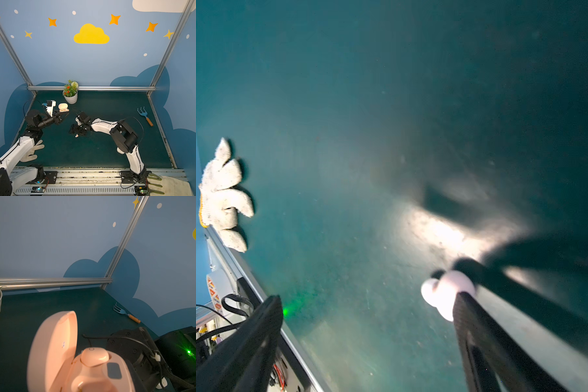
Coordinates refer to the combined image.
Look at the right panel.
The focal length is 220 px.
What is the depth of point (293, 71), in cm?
16.6
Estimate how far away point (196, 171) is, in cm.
46.0
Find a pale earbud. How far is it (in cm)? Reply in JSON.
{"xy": [444, 293], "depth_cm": 10.4}
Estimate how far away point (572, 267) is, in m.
0.079
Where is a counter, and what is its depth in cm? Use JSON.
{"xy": [351, 136], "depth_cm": 13.9}
